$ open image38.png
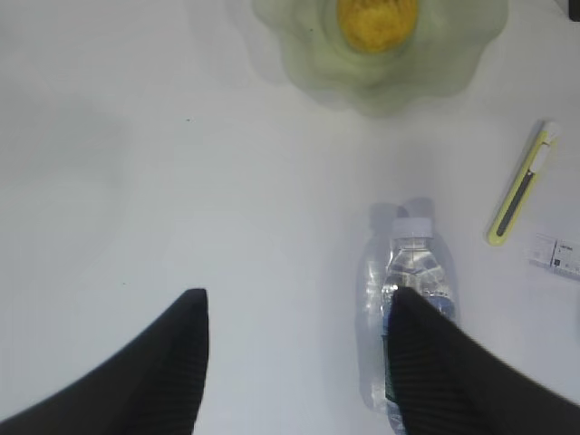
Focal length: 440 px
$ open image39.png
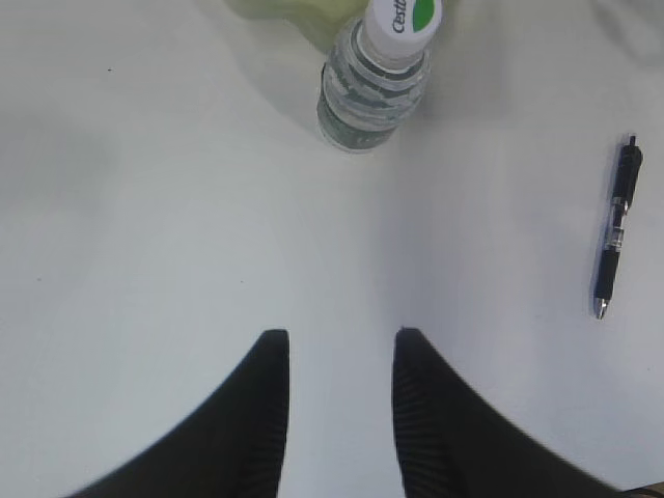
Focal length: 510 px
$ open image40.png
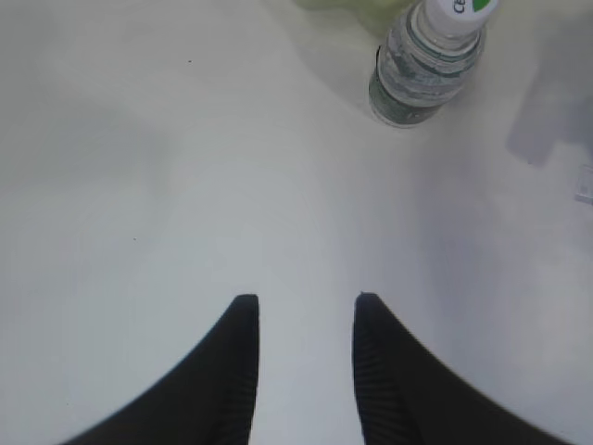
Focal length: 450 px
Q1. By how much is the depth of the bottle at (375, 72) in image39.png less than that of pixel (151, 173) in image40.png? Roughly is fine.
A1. 0.15 m

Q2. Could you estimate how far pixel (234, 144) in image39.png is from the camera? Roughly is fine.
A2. Roughly 0.39 m

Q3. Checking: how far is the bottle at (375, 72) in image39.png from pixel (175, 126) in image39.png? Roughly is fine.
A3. Roughly 0.19 m

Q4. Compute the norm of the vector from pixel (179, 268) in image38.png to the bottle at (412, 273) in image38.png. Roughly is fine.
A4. Roughly 0.21 m

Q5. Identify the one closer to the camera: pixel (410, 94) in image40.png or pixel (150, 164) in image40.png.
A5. Pixel (410, 94) in image40.png

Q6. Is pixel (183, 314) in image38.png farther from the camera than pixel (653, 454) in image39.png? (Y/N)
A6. N

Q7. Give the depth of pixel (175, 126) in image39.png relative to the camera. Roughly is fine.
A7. Roughly 0.39 m

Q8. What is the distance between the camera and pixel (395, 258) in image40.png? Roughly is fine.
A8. Roughly 0.38 m

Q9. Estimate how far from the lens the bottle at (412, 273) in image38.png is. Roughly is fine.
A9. Roughly 0.37 m

